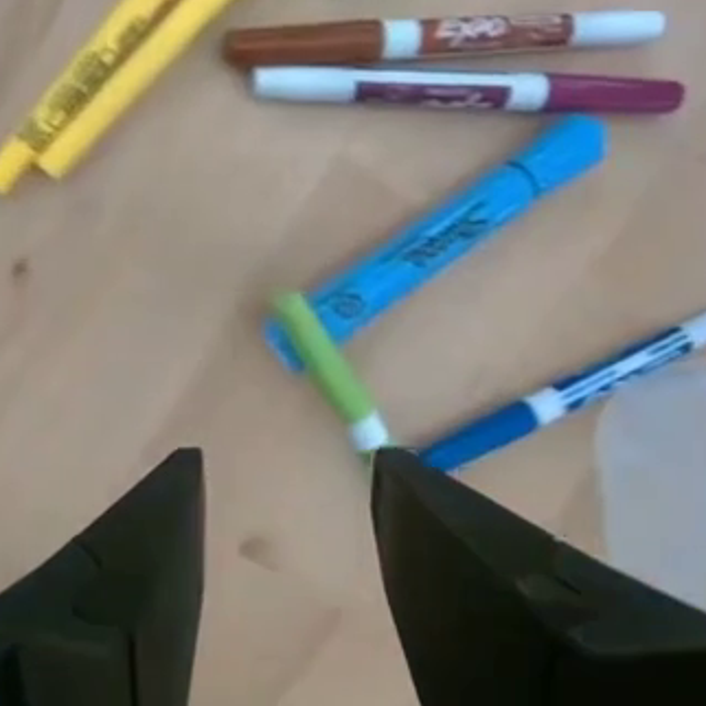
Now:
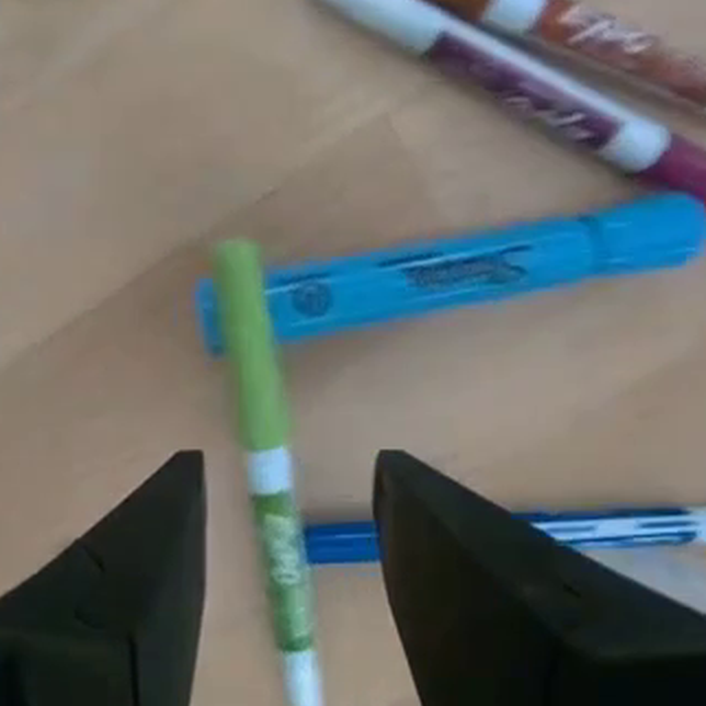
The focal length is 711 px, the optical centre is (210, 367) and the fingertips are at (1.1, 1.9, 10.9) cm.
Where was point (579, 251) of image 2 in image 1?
[520, 188]
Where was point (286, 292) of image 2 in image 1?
[328, 308]
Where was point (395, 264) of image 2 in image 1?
[395, 255]
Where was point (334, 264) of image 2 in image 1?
[351, 271]
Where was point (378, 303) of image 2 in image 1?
[396, 288]
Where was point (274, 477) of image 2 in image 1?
[370, 436]
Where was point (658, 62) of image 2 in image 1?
[516, 33]
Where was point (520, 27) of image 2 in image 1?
[411, 52]
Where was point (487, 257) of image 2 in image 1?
[457, 222]
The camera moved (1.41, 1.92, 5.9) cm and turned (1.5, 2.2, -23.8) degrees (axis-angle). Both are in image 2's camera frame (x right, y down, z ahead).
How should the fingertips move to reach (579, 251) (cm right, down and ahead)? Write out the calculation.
In image 1: (520, 188)
Lens distortion: small
Without the rotation = (520, 188) rotated by (-1.5, -2.2, 23.8) degrees = (528, 342)
Disparity in y = 342 - 251 = 91 px
Pixels from centre = 342 - 367 = -25 px
Depth = (focal length · move down - pixels from centre · move ahead) / disparity = (711 · 1.92 - (-25) · 5.9) / 91 = (1365.12 - (-147.5)) / 91 = 1512.62 / 91 = 16.6 cm
Right of the camera ≈ 8.7 cm
Down from the camera ≈ -2.8 cm
From the fingertips = (right, down, depth) - fingertips = (8.7, -2.8, 16.6) - (1.1, 1.9, 10.9) = (7.6, -4.7, 5.7) cm
Between the fingers? no
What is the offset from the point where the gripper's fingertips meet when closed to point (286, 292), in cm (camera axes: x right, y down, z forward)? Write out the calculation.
In image 1: (328, 308)
Lens distortion: small
Without the rotation = (328, 308) rotated by (-1.5, -2.2, 23.8) degrees = (311, 373)
Disparity in y = 373 - 292 = 81 px
Pixels from centre = 373 - 367 = 6 px
Depth = (focal length · move down - pixels from centre · move ahead) / disparity = (711 · 1.92 - 6 · 5.9) / 81 = (1365.12 - 35.4) / 81 = 1329.72 / 81 = 16.4 cm
Right of the camera = (x - centre x) · depth / focal length = (286 - 210) · 16.4 / 711 = 1.8 cm
Down from the camera = (y - centre y) · depth / focal length = (292 - 367) · 16.4 / 711 = -1.7 cm
From the fingertips = (right, down, depth) - fingertips = (1.8, -1.7, 16.4) - (1.1, 1.9, 10.9) = (0.7, -3.6, 5.5) cm
Between the fingers? no
